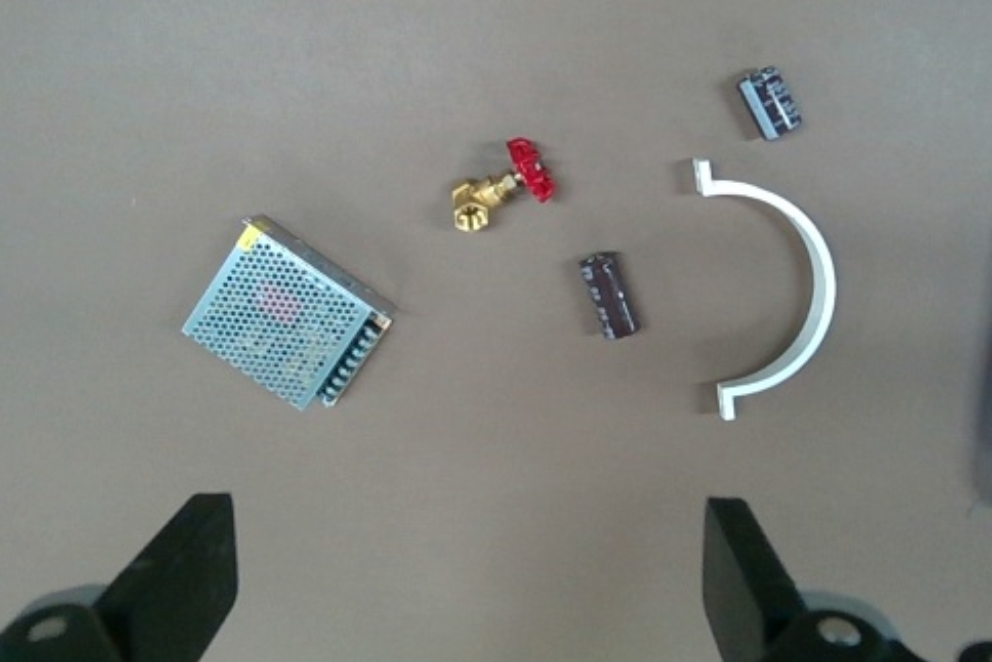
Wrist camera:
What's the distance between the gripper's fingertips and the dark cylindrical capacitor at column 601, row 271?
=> About 43.5 centimeters straight-line.
